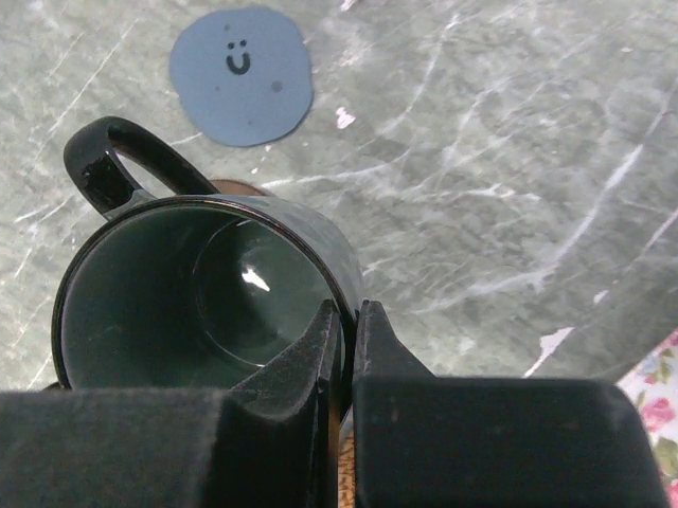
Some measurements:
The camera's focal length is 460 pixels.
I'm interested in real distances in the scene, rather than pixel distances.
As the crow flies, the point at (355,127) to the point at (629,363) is 0.210 m.
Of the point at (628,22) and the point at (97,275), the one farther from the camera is the point at (628,22).
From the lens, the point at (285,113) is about 0.274 m away.
